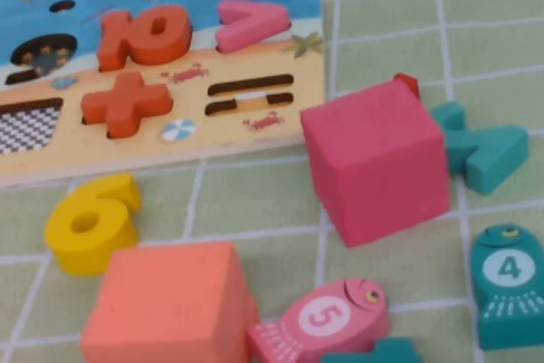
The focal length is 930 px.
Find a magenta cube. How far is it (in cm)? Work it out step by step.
Location: (374, 138)
Edge pixels: (355, 94), (402, 228)
Size in the image = √((402 − 355)² + (228 − 94)²) = 142 px
Actual size ≈ 4.8 cm
Distance = focal length × actual size / size in the image = 930 × 4.8 / 142 = 31.4 cm
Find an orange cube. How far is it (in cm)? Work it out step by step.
Location: (163, 346)
Edge pixels: (80, 337), (246, 328)
Size in the image = √((246 − 80)² + (337 − 328)²) = 166 px
Actual size ≈ 4.6 cm
Distance = focal length × actual size / size in the image = 930 × 4.6 / 166 = 25.8 cm
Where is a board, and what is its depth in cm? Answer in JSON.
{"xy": [2, 59], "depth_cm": 43.7}
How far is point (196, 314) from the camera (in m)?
0.25
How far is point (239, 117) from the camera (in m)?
0.38
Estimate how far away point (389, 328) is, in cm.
28.4
